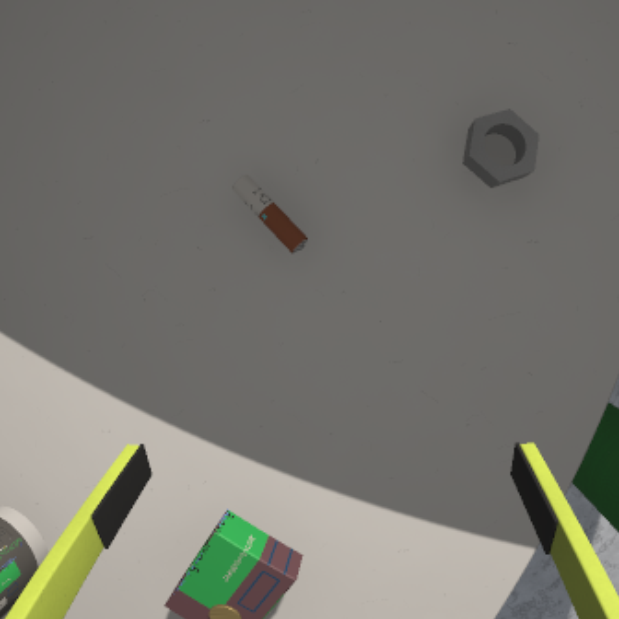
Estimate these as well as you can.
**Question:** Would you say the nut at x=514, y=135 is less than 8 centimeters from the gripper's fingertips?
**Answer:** No

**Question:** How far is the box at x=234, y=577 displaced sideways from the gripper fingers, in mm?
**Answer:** Probably 60 millimeters to the left.

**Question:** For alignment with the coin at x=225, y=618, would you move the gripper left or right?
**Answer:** Left, I think.

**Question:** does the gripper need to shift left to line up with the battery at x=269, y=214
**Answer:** Yes

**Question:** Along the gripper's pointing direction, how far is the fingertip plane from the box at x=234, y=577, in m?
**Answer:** I'd say 0.08 meters.

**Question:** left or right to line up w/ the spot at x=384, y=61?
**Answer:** Looks like right.

